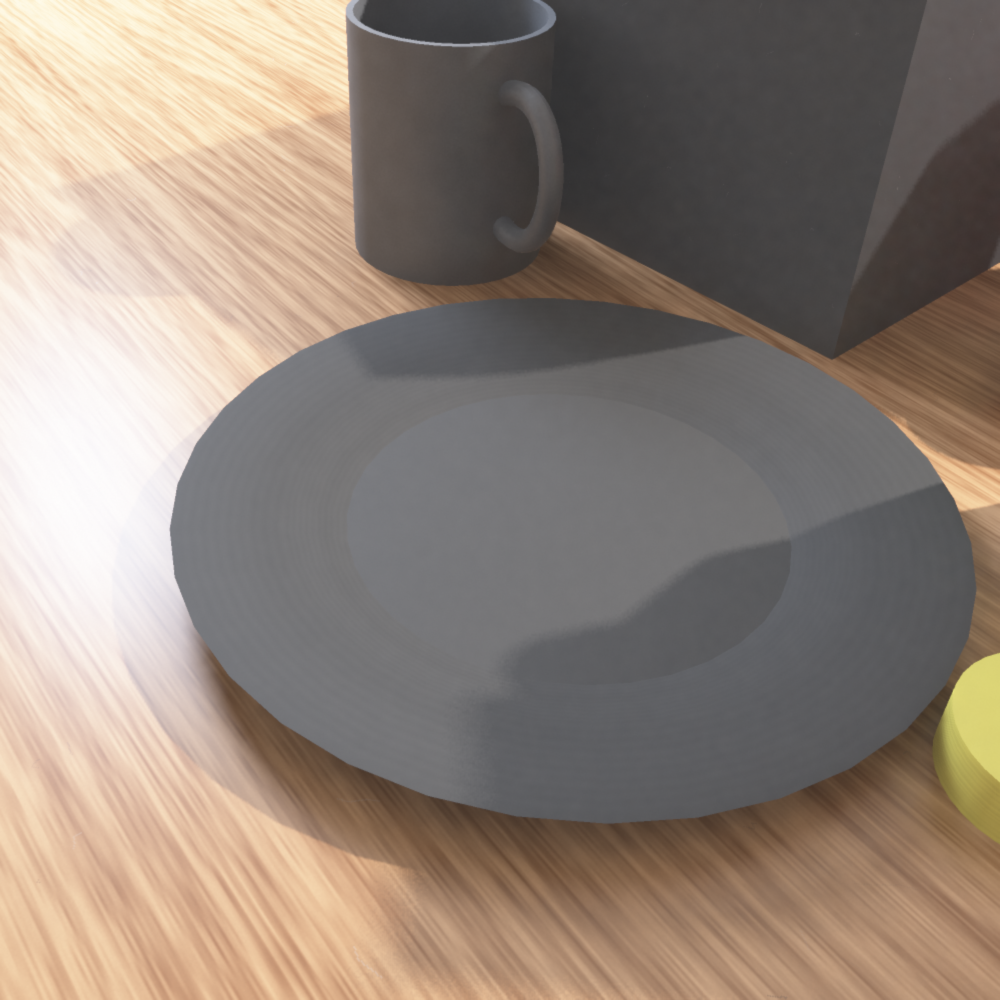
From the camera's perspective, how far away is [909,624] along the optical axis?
335mm

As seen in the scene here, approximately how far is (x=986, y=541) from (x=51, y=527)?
0.310 m

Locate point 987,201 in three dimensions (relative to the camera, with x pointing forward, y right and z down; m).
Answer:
(0.501, 0.213, -0.131)

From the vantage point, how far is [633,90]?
492 millimetres

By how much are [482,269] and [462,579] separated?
7.74 inches

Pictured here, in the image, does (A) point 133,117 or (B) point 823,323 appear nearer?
(B) point 823,323

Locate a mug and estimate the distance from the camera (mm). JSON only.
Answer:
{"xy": [452, 136], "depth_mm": 464}

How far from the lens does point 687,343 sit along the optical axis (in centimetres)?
45.2

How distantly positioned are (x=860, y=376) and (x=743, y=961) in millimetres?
268

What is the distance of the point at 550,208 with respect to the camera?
45.9 cm

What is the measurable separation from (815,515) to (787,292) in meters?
0.131

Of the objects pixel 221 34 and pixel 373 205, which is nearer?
pixel 373 205

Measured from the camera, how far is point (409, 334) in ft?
1.470

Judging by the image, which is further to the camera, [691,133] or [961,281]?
[961,281]

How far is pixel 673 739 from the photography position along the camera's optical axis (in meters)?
0.301

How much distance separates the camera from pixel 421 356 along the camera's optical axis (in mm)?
440

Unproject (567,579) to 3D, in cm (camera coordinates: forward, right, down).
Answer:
(35.7, 2.1, 2.5)

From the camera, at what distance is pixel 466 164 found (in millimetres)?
473
